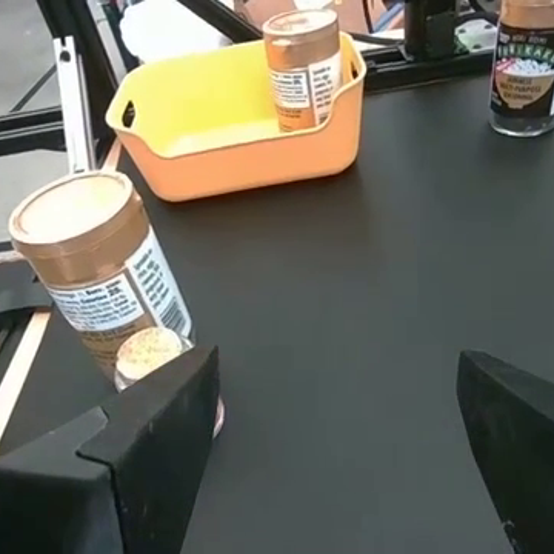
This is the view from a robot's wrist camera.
lateral correction for the tan-lidded jar seen at (83,237) ... left
fingertip approach offset of the tan-lidded jar seen at (83,237) ... 11.1 centimetres
